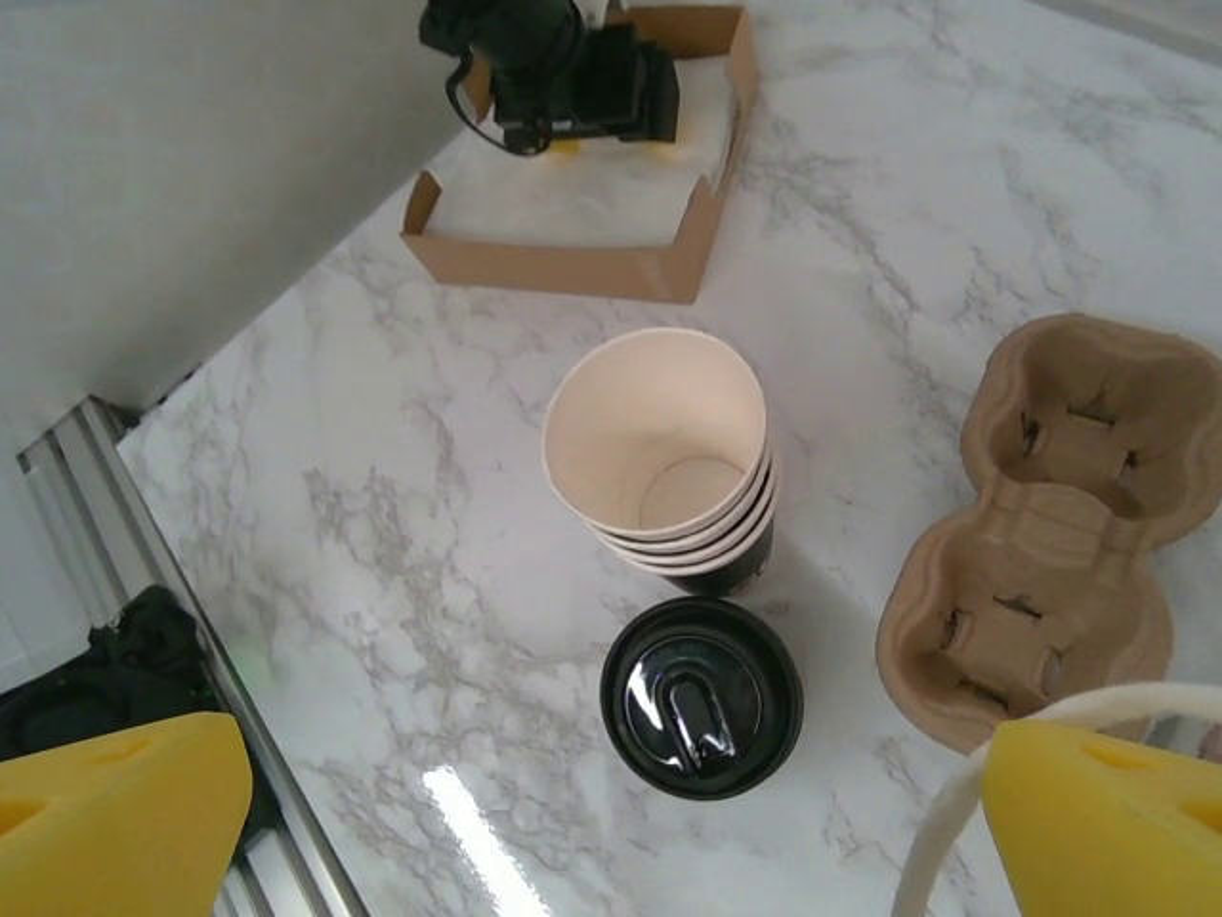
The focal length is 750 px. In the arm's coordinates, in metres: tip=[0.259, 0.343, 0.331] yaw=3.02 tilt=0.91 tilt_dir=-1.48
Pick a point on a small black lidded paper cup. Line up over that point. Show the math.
Small black lidded paper cup: pixel (701, 698)
Where the gripper would land: (785, 810)
Offset right in the picture ≈ -0.025 m
Offset up in the picture ≈ 0.043 m
Picture right, in the arm's axes = (cos(yaw), sin(yaw)) = (cos(3.02), sin(3.02)) = (-0.993, 0.121)
Picture up, in the arm's axes = (-sin(yaw), cos(yaw)) = (-0.121, -0.993)
Move = offset right * picture right + offset up * picture up = -0.025 * (-0.993, 0.121) + 0.043 * (-0.121, -0.993) = (0.020, -0.046) m
New position = tip + move = (0.259, 0.343) + (0.020, -0.046) = (0.279, 0.297) m
Length of the move = sqrt(0.020^2 + (-0.046)^2) = 0.050 m
Lined up before the move (within 0.02 m)? 0.050 >= 0.02, so no
